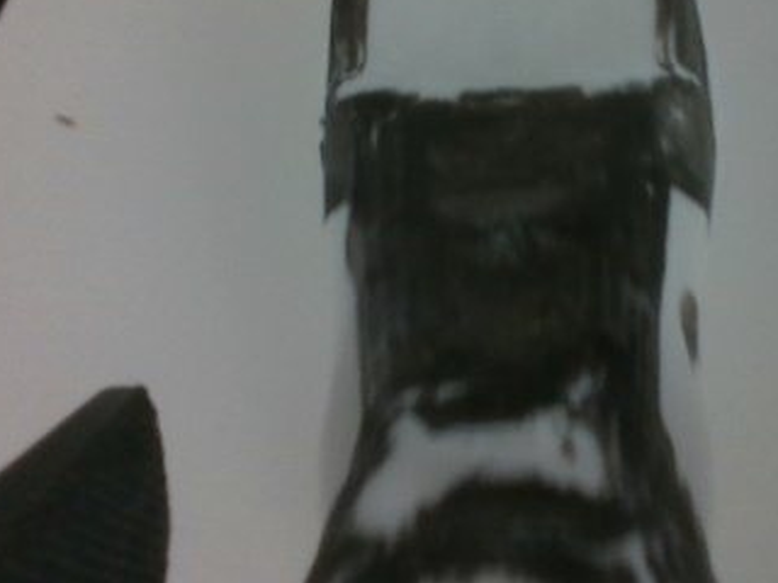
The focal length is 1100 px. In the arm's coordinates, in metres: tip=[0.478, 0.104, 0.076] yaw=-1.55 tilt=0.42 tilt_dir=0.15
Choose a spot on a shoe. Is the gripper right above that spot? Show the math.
Shoe: at (511, 219)
Spot straight below the gripper: (520, 439)
Gap right in the image ≈ 0.000 m
Gap up in the image ≈ 0.024 m
Image right, in the arm's axes = (cos(yaw), sin(yaw)) = (cos(-1.55), sin(-1.55)) = (0.021, -1.000)
Image up, in the arm's axes = (-sin(yaw), cos(yaw)) = (1.000, 0.021)
Move = gap right × image right + gap up × image up = 0.000 × (0.021, -1.000) + 0.024 × (1.000, 0.021) = (0.024, 0.001) m
Target = tip + move = (0.478, 0.104) + (0.024, 0.001) = (0.502, 0.105) m
Length of the move = √(0.024² + 0.001²) = 0.024 m
Lined up (within 0.02 m)? 0.024 ≥ 0.02, so no
